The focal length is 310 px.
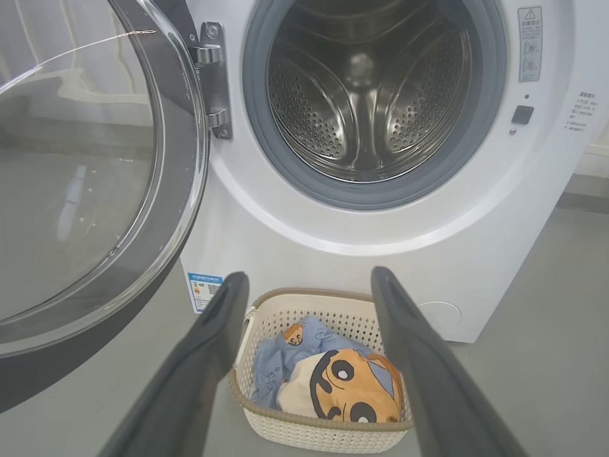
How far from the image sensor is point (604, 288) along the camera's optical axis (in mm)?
786

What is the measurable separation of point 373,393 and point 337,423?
0.347 feet

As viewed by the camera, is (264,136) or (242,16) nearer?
(242,16)

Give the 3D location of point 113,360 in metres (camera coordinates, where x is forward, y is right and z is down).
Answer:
(0.563, -0.335, 0.231)

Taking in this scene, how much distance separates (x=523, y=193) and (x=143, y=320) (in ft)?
2.284

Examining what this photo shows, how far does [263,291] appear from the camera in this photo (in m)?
0.573

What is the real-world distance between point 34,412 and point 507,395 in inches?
30.34

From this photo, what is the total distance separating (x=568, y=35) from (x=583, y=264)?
81.8cm

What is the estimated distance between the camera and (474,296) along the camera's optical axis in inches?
21.01

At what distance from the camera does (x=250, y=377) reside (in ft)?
1.583

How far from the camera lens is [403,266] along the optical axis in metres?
0.512

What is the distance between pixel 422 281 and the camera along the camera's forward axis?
52.6 centimetres

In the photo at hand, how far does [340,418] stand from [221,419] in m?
0.189

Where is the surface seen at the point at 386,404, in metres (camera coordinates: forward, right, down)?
(0.443, 0.115, 0.249)

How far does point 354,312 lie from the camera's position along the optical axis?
555 millimetres

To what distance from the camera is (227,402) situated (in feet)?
1.672

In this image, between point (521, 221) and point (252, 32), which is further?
point (521, 221)

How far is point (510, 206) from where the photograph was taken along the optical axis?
1.423 ft

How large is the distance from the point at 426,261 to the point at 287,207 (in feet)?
0.782

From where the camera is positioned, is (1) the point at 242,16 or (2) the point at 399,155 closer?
(1) the point at 242,16

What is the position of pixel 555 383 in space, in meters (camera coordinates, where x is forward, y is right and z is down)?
(0.558, 0.465, 0.289)
